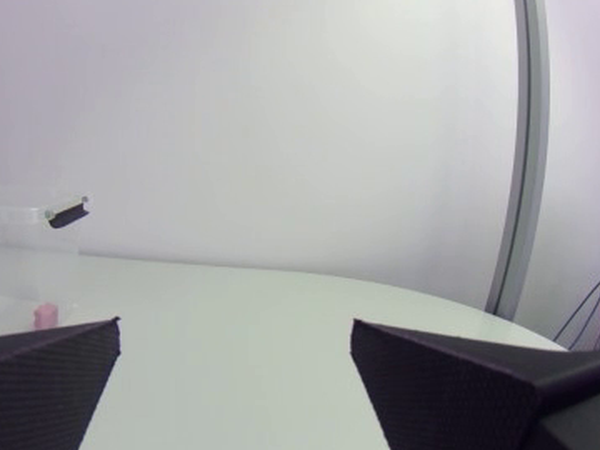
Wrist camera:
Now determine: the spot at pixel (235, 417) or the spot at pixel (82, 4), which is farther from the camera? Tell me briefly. The spot at pixel (82, 4) is more distant.
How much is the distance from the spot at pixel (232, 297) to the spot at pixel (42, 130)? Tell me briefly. Best guess: 545 mm.
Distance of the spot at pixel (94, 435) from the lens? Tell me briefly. 260 mm.
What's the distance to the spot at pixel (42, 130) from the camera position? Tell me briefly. Roughly 659 mm.
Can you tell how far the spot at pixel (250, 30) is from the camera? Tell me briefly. Close to 702 mm.
